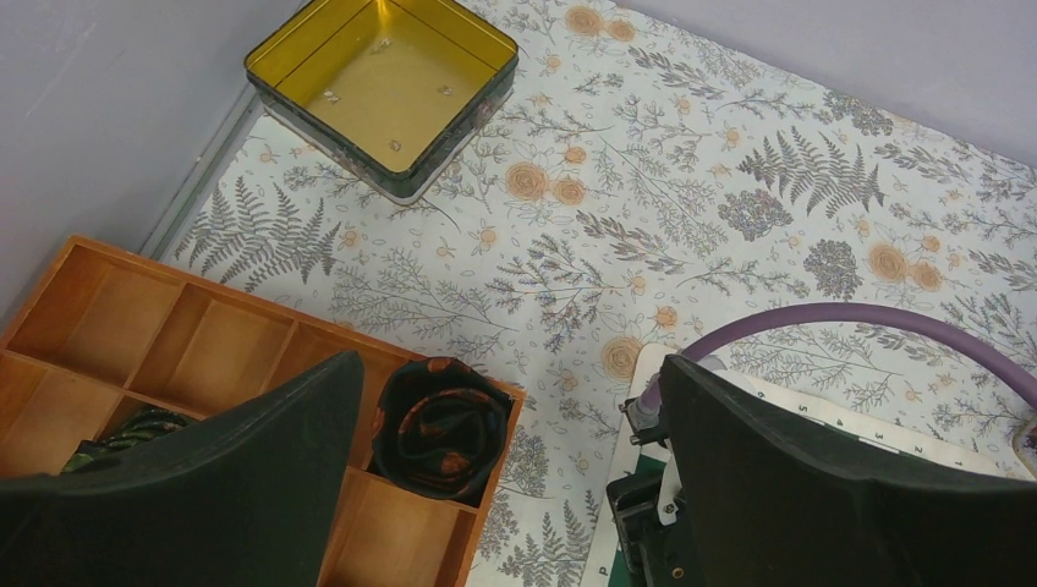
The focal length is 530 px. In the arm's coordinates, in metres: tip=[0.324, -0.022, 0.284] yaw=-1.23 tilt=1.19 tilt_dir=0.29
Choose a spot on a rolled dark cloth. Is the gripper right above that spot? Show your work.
Rolled dark cloth: pixel (440, 421)
Going straight down, the gripper lands at: (475, 428)
Gap right in the image ≈ -0.025 m
Gap up in the image ≈ 0.005 m
Image right, in the arm's axes = (cos(yaw), sin(yaw)) = (cos(-1.23), sin(-1.23)) = (0.334, -0.942)
Image up, in the arm's axes = (-sin(yaw), cos(yaw)) = (0.942, 0.334)
Move = gap right * image right + gap up * image up = -0.025 * (0.334, -0.942) + 0.005 * (0.942, 0.334) = (-0.004, 0.025) m
Goal = tip + move = (0.324, -0.022) + (-0.004, 0.025) = (0.320, 0.003) m
Length of the move = sqrt((-0.004)^2 + 0.025^2) = 0.025 m
Lined up (within 0.02 m)? 0.025 >= 0.02, so no
